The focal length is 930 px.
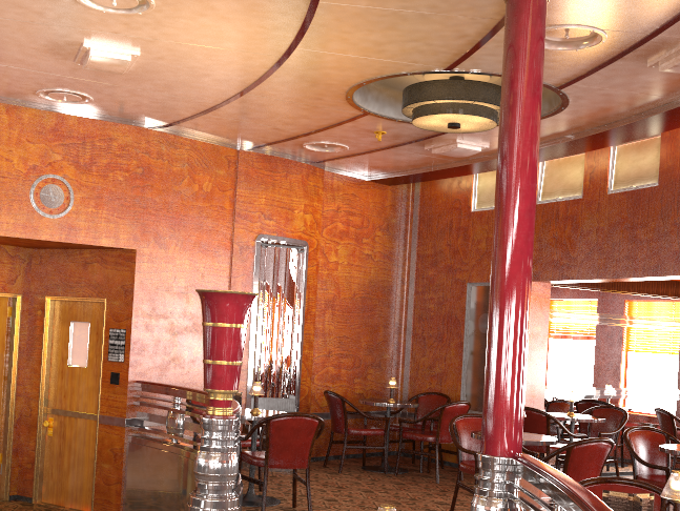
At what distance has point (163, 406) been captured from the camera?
7999 mm

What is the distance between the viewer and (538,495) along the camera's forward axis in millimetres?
4146

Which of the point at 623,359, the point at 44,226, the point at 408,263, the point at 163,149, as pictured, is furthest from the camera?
the point at 408,263

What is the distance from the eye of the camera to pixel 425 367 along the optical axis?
10.8 meters

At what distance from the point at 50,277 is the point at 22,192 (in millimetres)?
1280

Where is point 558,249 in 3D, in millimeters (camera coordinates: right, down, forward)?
(2153, -52, 9276)

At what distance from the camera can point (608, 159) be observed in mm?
8794

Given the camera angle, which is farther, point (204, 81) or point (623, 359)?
point (623, 359)

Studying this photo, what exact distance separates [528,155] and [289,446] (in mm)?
3094

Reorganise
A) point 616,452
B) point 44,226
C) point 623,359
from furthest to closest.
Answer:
point 623,359
point 616,452
point 44,226

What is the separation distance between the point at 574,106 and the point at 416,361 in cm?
453

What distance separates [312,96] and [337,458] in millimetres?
4624

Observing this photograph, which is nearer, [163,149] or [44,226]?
[44,226]

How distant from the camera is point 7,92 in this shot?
762 cm

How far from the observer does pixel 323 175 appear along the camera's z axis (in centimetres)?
1012

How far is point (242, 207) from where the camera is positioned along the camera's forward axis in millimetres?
9250

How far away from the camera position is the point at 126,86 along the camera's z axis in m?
7.24

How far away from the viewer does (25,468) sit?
8.84 m

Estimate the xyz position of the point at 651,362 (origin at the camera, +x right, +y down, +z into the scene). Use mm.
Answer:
(3551, 1223, 10687)

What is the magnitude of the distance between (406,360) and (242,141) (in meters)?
3.48

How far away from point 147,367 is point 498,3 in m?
4.86

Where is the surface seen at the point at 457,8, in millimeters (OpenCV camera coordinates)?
(637, -1332, 5177)
